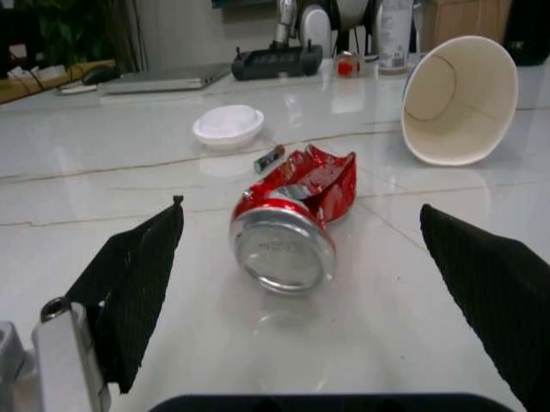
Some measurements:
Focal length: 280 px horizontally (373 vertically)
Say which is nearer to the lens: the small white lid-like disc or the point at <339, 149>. That would be the point at <339, 149>.
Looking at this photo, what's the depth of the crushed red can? Its depth is about 5.6 inches.
